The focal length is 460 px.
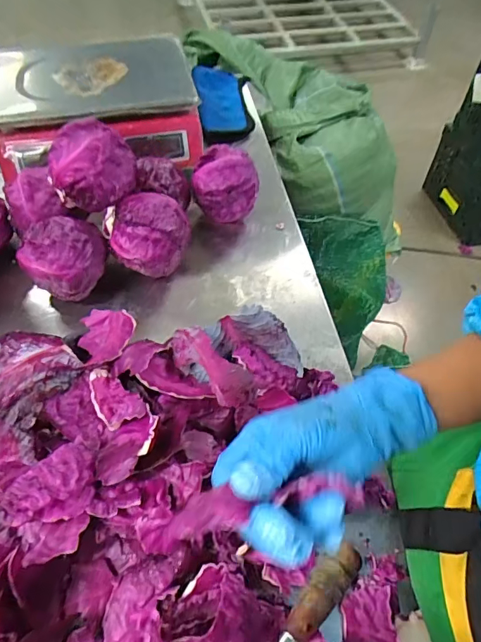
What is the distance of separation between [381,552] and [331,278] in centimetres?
70.9

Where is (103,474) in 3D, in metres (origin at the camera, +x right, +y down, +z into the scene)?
(-0.114, 0.128, 0.382)

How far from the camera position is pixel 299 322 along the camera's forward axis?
55.0 cm

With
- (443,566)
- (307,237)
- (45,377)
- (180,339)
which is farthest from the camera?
(307,237)

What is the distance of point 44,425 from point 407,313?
1.401 meters

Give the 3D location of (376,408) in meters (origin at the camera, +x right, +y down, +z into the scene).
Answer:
(0.089, 0.057, 0.300)

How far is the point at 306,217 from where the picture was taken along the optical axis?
1.010m

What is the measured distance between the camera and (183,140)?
67.3cm

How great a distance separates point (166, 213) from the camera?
21.25 inches

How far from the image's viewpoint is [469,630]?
318 mm

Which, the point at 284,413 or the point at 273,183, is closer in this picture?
the point at 284,413

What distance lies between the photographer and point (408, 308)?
1.617 m

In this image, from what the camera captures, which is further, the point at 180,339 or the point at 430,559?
the point at 180,339

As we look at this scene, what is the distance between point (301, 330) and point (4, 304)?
36.2 cm

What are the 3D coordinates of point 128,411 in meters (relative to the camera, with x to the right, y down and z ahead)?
(-0.104, 0.084, 0.427)

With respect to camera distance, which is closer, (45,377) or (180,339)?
(45,377)

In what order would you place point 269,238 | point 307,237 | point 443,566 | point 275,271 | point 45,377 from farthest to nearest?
point 307,237
point 269,238
point 275,271
point 45,377
point 443,566

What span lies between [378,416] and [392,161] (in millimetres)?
967

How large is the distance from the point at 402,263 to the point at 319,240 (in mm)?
738

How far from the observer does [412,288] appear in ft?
5.405

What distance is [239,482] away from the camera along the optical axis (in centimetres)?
24.8

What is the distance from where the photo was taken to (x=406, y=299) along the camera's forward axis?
5.315 feet

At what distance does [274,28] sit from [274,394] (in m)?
2.564
